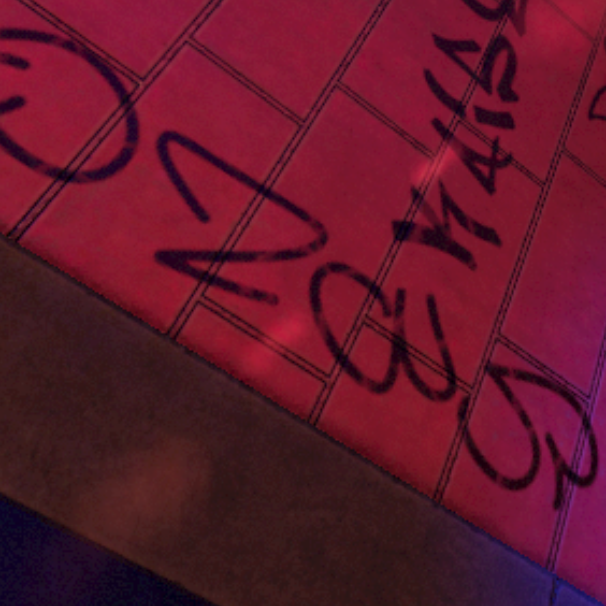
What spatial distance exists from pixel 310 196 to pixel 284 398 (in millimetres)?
691

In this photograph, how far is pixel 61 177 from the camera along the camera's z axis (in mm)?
2031

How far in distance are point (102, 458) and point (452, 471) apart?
1143 millimetres

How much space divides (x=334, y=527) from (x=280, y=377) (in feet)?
1.53

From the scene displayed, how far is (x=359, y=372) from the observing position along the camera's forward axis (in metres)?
2.26

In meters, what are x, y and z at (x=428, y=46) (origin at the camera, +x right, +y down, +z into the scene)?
(0.53, -1.08, 2.75)

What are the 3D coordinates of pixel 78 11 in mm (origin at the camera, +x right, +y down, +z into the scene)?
(-699, -926, 2172)

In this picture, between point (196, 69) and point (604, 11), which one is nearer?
point (196, 69)

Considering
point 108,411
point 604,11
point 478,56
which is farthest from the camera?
point 604,11

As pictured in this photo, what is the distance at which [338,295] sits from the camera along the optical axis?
2.30 m

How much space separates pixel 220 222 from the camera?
7.19 ft

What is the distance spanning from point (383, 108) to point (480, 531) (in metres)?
1.53

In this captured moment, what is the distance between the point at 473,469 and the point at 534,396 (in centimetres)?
39

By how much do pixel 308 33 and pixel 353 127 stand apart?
40 cm

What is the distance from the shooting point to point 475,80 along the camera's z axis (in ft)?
9.22

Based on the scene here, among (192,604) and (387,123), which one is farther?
(192,604)

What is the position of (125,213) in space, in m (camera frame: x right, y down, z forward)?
(-0.51, -0.27, 2.08)

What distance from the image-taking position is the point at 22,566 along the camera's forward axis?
3.68 m

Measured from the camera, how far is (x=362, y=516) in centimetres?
197

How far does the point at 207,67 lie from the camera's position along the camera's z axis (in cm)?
231

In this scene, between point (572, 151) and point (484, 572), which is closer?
point (484, 572)

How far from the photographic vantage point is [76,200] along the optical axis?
203 cm

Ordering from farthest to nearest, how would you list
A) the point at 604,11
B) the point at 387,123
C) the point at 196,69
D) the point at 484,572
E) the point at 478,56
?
1. the point at 604,11
2. the point at 478,56
3. the point at 387,123
4. the point at 196,69
5. the point at 484,572
